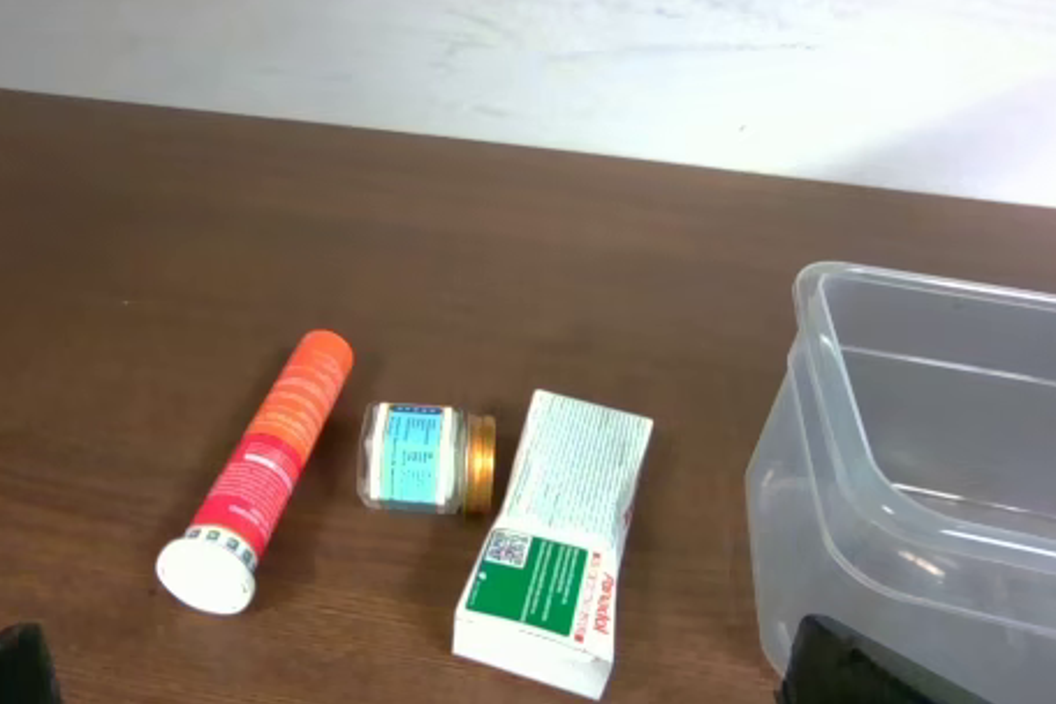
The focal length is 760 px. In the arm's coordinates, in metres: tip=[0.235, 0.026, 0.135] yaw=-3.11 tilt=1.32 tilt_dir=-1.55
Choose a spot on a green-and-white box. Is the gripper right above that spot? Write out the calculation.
Green-and-white box: pixel (536, 610)
Spot straight below the gripper: below the picture
Offset right in the picture ≈ 0.043 m
Offset up in the picture ≈ 0.089 m
Picture right, in the arm's axes = (cos(yaw), sin(yaw)) = (cos(-3.11), sin(-3.11)) = (-1.000, -0.032)
Picture up, in the arm's axes = (-sin(yaw), cos(yaw)) = (0.032, -1.000)
Move = offset right × picture right + offset up × picture up = 0.043 × (-1.000, -0.032) + 0.089 × (0.032, -1.000) = (-0.040, -0.090) m
Target = tip + move = (0.235, 0.026) + (-0.040, -0.090) = (0.195, -0.064) m
Distance to move = √((-0.040)² + (-0.090)²) = 0.098 m
Lined up (within 0.02 m)? 0.098 ≥ 0.02, so no
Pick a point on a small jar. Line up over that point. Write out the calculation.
Small jar: pixel (422, 441)
Spot straight below the gripper: below the picture
Offset right in the picture ≈ 0.005 m
Offset up in the picture ≈ 0.155 m
Picture right, in the arm's axes = (cos(yaw), sin(yaw)) = (cos(-3.11), sin(-3.11)) = (-1.000, -0.032)
Picture up, in the arm's axes = (-sin(yaw), cos(yaw)) = (0.032, -1.000)
Move = offset right × picture right + offset up × picture up = 0.005 × (-1.000, -0.032) + 0.155 × (0.032, -1.000) = (0.000, -0.155) m
Target = tip + move = (0.235, 0.026) + (0.000, -0.155) = (0.235, -0.129) m
Distance to move = √(0.000² + (-0.155)²) = 0.155 m
Lined up before the move (within 0.02 m)? 0.155 ≥ 0.02, so no
